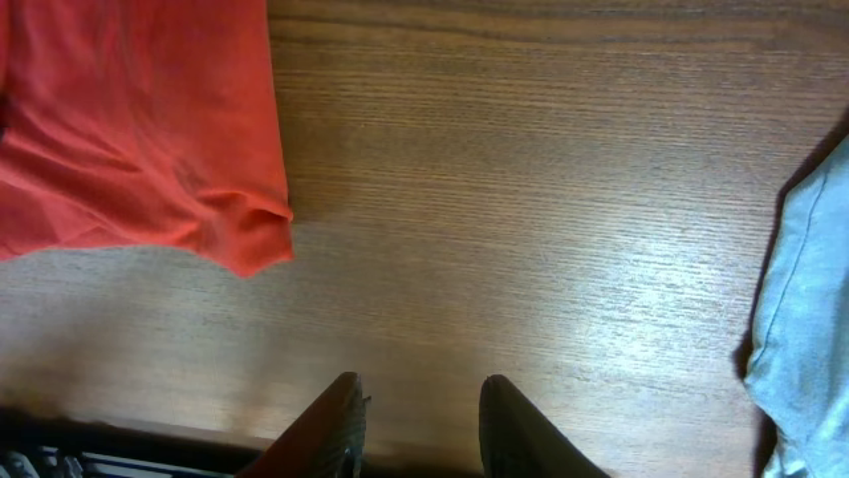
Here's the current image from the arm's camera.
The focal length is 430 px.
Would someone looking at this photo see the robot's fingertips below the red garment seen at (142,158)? yes
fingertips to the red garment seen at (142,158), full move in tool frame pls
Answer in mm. 149 mm to the left, 15 mm up, 151 mm forward
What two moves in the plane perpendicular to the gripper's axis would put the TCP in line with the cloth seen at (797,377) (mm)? 203 mm to the right, 93 mm down
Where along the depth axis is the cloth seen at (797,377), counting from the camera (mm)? roughly 231 mm
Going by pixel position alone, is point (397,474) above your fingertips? no
